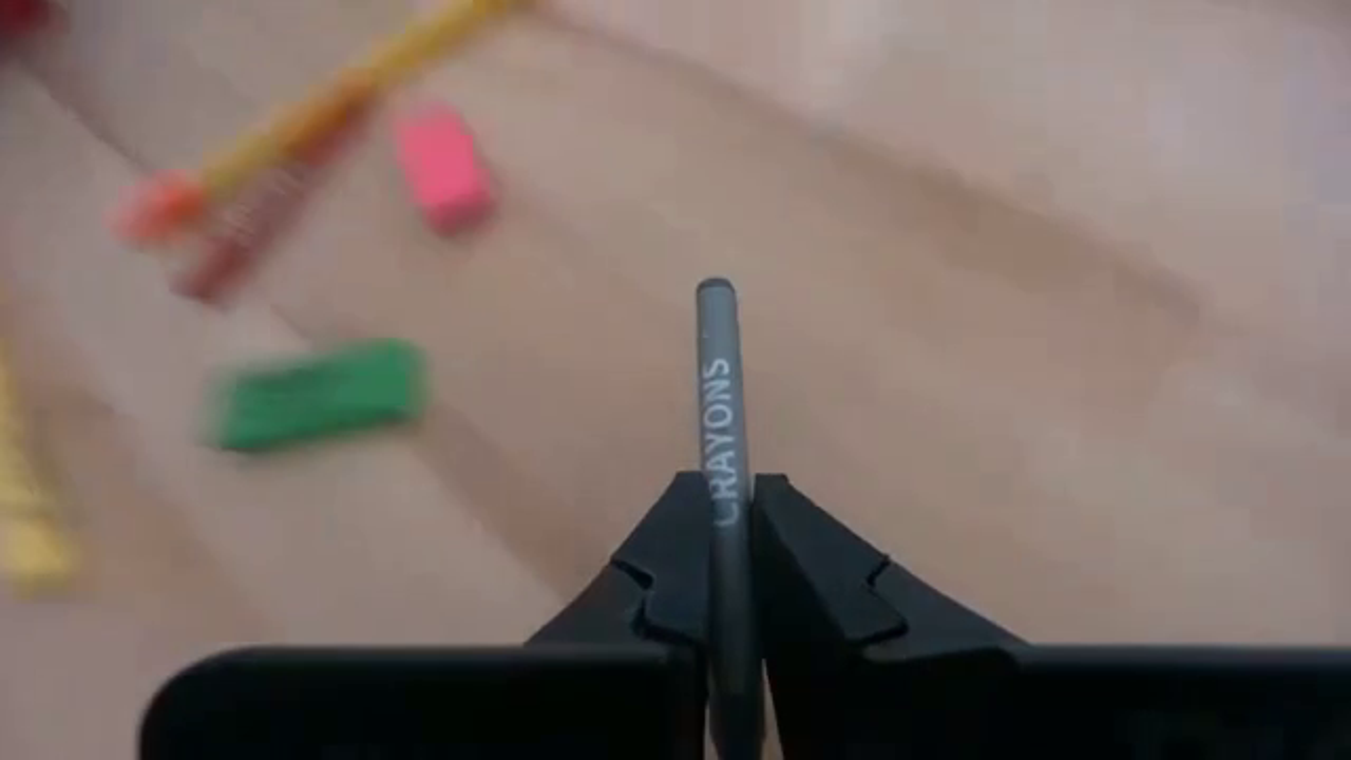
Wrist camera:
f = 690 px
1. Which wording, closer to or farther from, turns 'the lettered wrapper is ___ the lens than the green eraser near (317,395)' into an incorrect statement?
farther from
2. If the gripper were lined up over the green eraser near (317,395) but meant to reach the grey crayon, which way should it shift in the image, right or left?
right
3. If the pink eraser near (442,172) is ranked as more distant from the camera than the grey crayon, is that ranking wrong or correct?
correct
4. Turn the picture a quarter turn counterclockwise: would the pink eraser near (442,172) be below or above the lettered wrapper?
below
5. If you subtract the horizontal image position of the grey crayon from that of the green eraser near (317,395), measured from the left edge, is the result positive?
no
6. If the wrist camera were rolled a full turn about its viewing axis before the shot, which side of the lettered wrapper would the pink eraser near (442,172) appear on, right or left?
left
